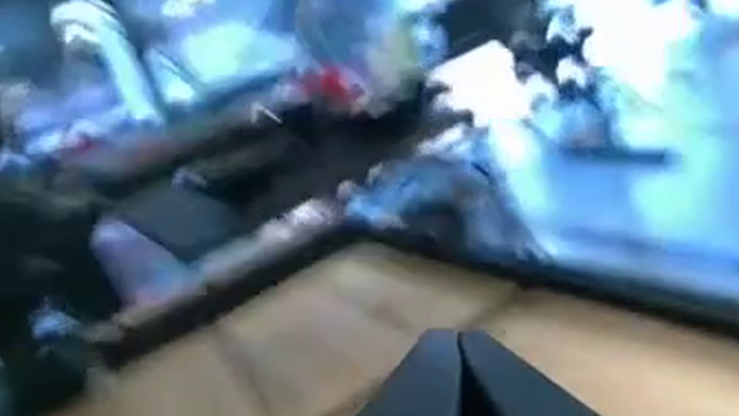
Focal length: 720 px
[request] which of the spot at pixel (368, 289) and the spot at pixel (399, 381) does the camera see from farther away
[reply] spot at pixel (368, 289)
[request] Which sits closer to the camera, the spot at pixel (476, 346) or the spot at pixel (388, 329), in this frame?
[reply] spot at pixel (476, 346)
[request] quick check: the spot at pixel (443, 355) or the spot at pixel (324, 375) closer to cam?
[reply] spot at pixel (443, 355)
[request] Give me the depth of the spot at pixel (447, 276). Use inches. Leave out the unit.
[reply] 26.5
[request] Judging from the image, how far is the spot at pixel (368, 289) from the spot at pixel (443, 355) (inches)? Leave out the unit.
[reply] 24.8
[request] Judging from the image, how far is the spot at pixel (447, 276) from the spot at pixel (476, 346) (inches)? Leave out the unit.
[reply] 22.9
